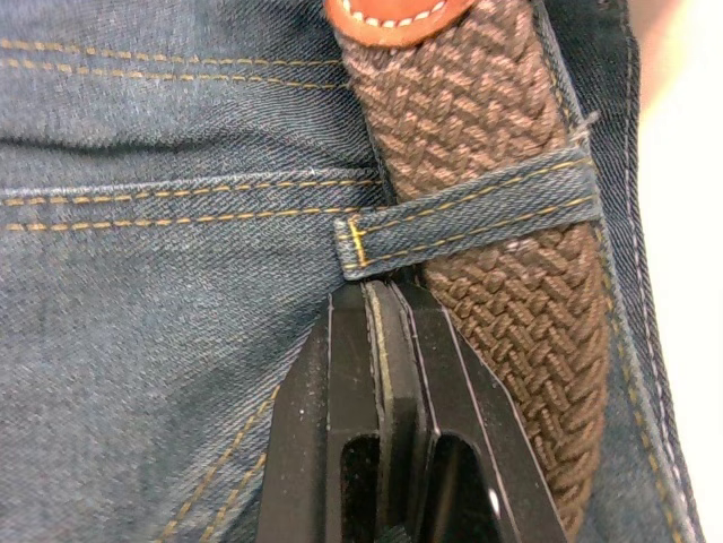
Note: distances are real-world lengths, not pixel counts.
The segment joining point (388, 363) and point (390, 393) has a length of 0.5 centimeters.
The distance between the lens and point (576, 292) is 7.3 centimeters.
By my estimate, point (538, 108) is 7.6 centimeters from the camera.
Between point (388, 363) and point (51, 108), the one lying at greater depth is point (51, 108).
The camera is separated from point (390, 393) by 6.2 centimeters.
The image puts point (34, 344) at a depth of 8.0 centimeters.
